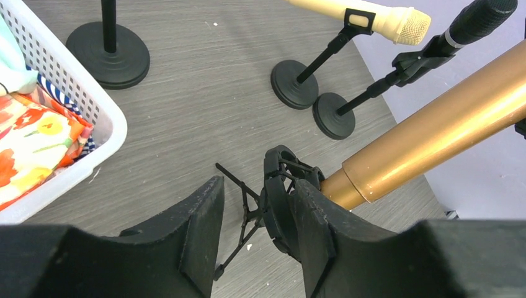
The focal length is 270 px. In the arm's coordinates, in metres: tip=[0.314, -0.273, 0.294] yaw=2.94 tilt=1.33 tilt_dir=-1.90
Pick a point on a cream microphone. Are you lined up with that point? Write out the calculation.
Cream microphone: pixel (401, 23)
Spot straight below the gripper: (171, 236)
Error right in the picture ~ 0.221 m
Error up in the picture ~ 0.263 m
Picture right, in the arm's axes = (cos(yaw), sin(yaw)) = (cos(2.94), sin(2.94)) = (-0.980, 0.200)
Picture up, in the arm's axes = (-sin(yaw), cos(yaw)) = (-0.200, -0.980)
Move = error right * picture right + error up * picture up = 0.221 * (-0.980, 0.200) + 0.263 * (-0.200, -0.980) = (-0.269, -0.214) m
Target = tip + move = (0.314, -0.273) + (-0.269, -0.214) = (0.045, -0.487) m
Length of the move = sqrt((-0.269)**2 + (-0.214)**2) = 0.344 m
Lined up (within 0.02 m)? 0.344 >= 0.02, so no
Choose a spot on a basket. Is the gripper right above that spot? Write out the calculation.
Basket: pixel (49, 58)
Spot straight below the gripper: (171, 236)
Error right in the picture ~ -0.171 m
Error up in the picture ~ 0.167 m
Picture right, in the arm's axes = (cos(yaw), sin(yaw)) = (cos(2.94), sin(2.94)) = (-0.980, 0.200)
Picture up, in the arm's axes = (-sin(yaw), cos(yaw)) = (-0.200, -0.980)
Move = error right * picture right + error up * picture up = -0.171 * (-0.980, 0.200) + 0.167 * (-0.200, -0.980) = (0.134, -0.198) m
Target = tip + move = (0.314, -0.273) + (0.134, -0.198) = (0.448, -0.471) m
Length of the move = sqrt(0.134**2 + (-0.198)**2) = 0.239 m
Lined up (within 0.02 m)? 0.239 >= 0.02, so no
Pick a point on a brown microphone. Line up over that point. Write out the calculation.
Brown microphone: pixel (481, 107)
Spot straight below the gripper: (171, 236)
Error right in the picture ~ 0.115 m
Error up in the picture ~ 0.045 m
Picture right, in the arm's axes = (cos(yaw), sin(yaw)) = (cos(2.94), sin(2.94)) = (-0.980, 0.200)
Picture up, in the arm's axes = (-sin(yaw), cos(yaw)) = (-0.200, -0.980)
Move = error right * picture right + error up * picture up = 0.115 * (-0.980, 0.200) + 0.045 * (-0.200, -0.980) = (-0.122, -0.021) m
Target = tip + move = (0.314, -0.273) + (-0.122, -0.021) = (0.192, -0.294) m
Length of the move = sqrt((-0.122)**2 + (-0.021)**2) = 0.124 m
Lined up before moving (within 0.02 m)? 0.124 >= 0.02, so no
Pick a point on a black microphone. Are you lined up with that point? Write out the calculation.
Black microphone: pixel (482, 15)
Spot straight below the gripper: (171, 236)
Error right in the picture ~ 0.265 m
Error up in the picture ~ 0.228 m
Picture right, in the arm's axes = (cos(yaw), sin(yaw)) = (cos(2.94), sin(2.94)) = (-0.980, 0.200)
Picture up, in the arm's axes = (-sin(yaw), cos(yaw)) = (-0.200, -0.980)
Move = error right * picture right + error up * picture up = 0.265 * (-0.980, 0.200) + 0.228 * (-0.200, -0.980) = (-0.305, -0.170) m
Target = tip + move = (0.314, -0.273) + (-0.305, -0.170) = (0.009, -0.443) m
Length of the move = sqrt((-0.305)**2 + (-0.170)**2) = 0.349 m
Lined up (within 0.02 m)? 0.349 >= 0.02, so no
